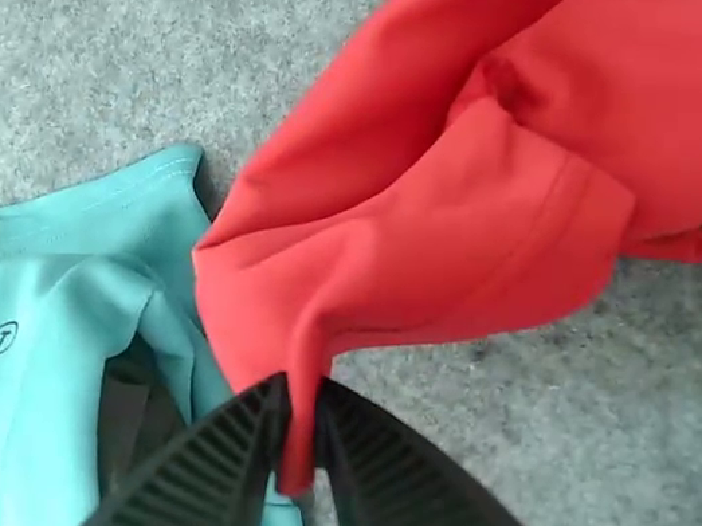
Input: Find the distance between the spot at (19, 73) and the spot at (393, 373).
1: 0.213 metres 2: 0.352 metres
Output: 1: 0.213 metres
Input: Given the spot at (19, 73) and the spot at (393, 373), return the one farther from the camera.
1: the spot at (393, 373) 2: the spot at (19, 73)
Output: 2: the spot at (19, 73)
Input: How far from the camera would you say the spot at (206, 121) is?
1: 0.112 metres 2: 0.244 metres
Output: 2: 0.244 metres
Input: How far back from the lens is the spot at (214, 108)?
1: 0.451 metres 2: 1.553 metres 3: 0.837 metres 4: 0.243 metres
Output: 4: 0.243 metres
